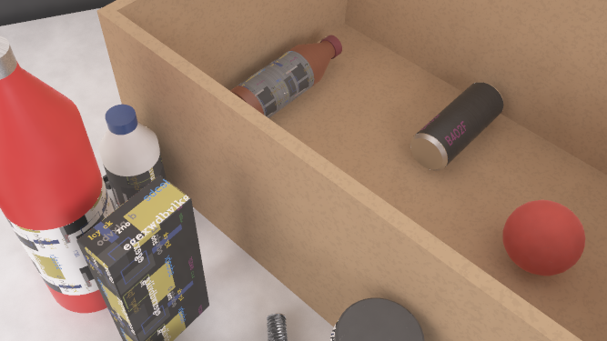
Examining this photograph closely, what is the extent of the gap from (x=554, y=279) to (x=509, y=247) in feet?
0.229

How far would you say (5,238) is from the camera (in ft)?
2.214

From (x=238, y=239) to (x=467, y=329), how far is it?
0.293 metres

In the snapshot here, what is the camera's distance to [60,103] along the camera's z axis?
46.2 cm

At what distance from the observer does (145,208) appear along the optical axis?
48.0 cm

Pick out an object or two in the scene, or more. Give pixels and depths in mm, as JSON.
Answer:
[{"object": "bottle", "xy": [129, 153], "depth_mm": 613}, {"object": "box", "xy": [148, 265], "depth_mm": 490}]

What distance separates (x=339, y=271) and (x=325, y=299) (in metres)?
0.069

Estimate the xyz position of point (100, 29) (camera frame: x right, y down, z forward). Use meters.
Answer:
(-0.304, -0.211, 0.912)

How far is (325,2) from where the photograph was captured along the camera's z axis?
0.864m

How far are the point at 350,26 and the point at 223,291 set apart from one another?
47.6cm

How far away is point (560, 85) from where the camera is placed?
74.2 cm

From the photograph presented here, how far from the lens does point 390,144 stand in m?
0.786

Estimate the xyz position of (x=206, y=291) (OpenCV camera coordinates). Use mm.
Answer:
(-98, 122, 608)

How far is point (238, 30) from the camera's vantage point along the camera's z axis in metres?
0.750

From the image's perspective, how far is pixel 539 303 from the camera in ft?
2.138
